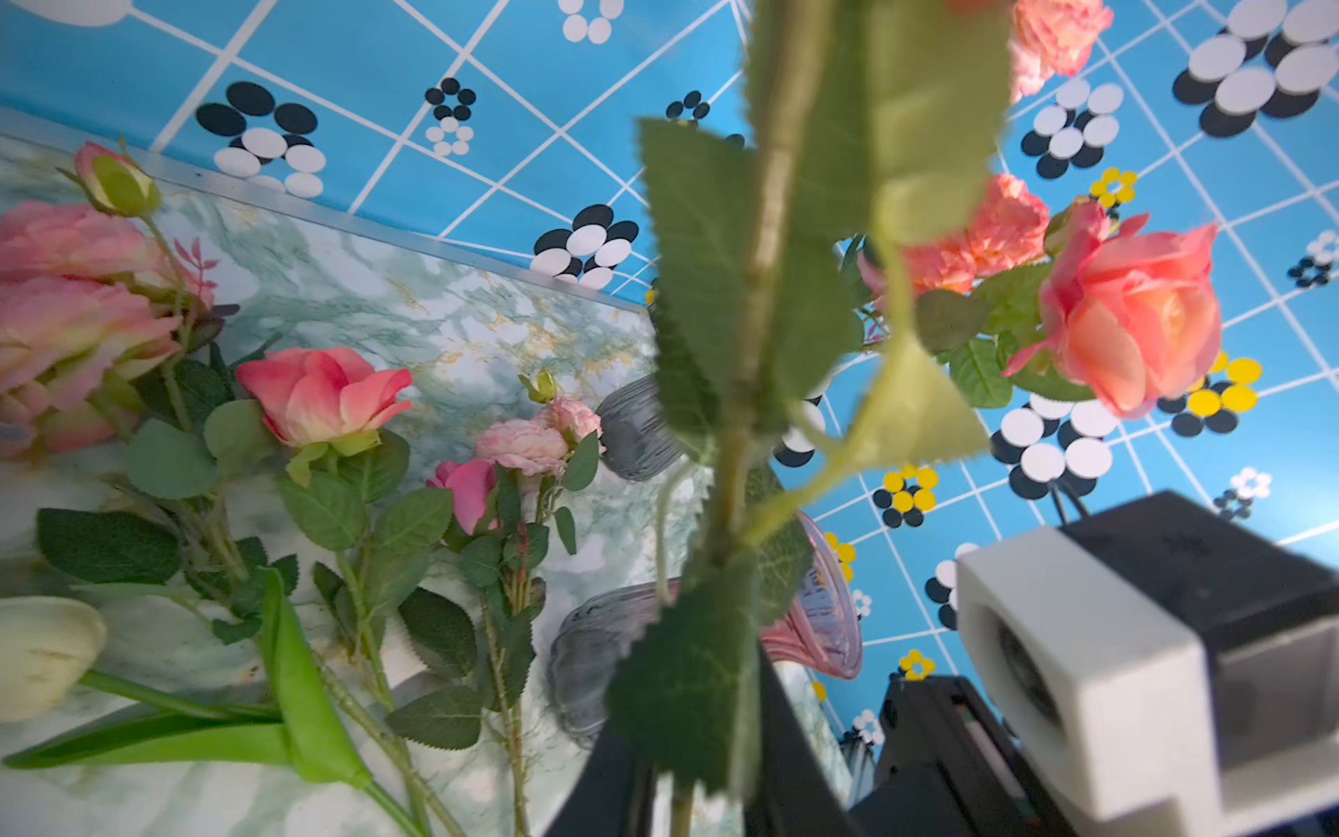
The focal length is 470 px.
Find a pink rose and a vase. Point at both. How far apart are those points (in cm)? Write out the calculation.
Pink rose: at (1132, 318), depth ≈ 19.1 cm
Vase: at (639, 443), depth ≈ 52.1 cm
Offset in the image plane ≈ 25.1 cm
Depth offset = 52.1 − 19.1 = 33.0 cm
Straight-line distance = √(offset in the image plane² + depth offset²) = √(25.1² + 33.0²) = 41.5 cm
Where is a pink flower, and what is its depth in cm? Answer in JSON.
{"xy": [323, 393], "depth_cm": 27.1}
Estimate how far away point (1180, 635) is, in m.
0.069
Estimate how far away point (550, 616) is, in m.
0.385
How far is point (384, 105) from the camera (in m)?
0.377
